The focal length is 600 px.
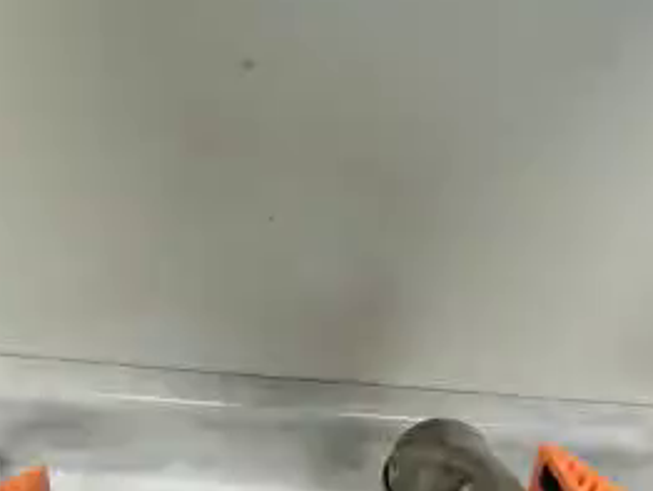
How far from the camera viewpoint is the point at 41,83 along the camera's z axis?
25.4 centimetres

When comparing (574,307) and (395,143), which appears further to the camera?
(574,307)

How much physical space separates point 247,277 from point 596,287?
0.630 ft

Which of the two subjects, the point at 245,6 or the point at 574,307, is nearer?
the point at 245,6

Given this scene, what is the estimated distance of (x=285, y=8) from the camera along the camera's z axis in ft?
0.79

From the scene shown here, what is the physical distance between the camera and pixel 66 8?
23.6cm

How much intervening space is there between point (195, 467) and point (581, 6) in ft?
1.12

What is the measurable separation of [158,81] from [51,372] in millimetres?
212

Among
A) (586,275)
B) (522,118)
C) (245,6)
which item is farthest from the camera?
(586,275)

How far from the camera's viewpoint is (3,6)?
9.23 inches

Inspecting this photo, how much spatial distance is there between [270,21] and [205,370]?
0.22m

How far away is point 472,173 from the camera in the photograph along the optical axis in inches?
11.40

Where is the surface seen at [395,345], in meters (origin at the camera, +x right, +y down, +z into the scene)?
(0.041, 0.063, 0.367)

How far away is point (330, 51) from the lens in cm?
25.0

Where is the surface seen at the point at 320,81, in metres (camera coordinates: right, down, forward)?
(-0.004, -0.065, 0.258)

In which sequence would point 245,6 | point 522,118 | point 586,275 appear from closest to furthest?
point 245,6
point 522,118
point 586,275

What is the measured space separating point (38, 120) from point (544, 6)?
8.28 inches

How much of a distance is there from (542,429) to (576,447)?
28 millimetres

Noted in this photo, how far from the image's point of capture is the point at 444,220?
306 millimetres

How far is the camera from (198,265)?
0.32 meters

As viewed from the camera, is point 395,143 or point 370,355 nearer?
point 395,143

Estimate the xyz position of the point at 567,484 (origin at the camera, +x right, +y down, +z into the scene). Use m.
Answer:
(0.063, 0.063, 0.154)

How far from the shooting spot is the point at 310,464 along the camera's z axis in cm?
39.9
